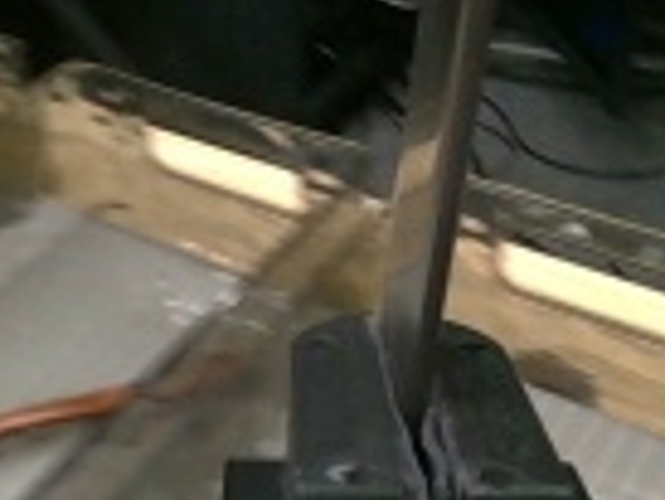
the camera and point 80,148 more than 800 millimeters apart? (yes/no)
no
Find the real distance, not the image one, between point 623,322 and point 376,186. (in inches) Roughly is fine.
4 inches
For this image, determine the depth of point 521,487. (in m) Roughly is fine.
0.08 meters
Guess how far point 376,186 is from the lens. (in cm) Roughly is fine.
39 centimeters
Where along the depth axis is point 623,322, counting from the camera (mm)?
389 millimeters
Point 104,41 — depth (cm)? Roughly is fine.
163 centimeters
